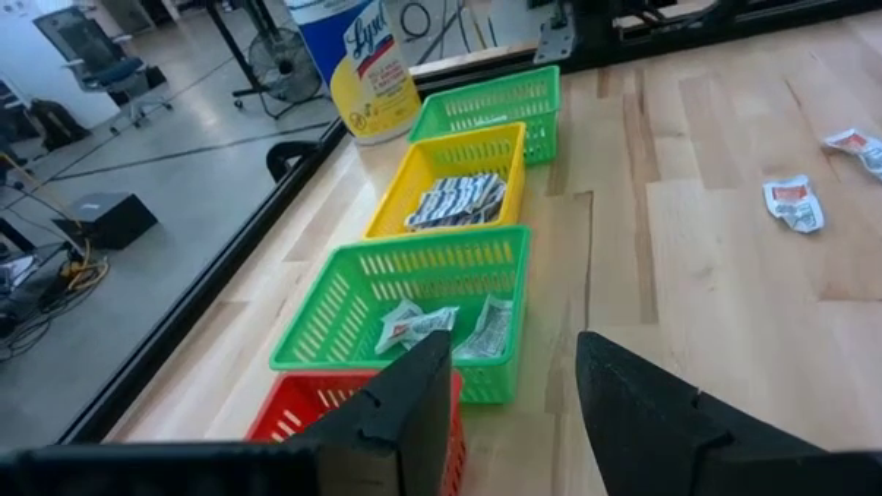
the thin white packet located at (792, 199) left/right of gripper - Right
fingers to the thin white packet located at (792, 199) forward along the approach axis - 24.0cm
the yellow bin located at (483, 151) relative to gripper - 0.1cm left, 0.6cm up, 36.9cm forward
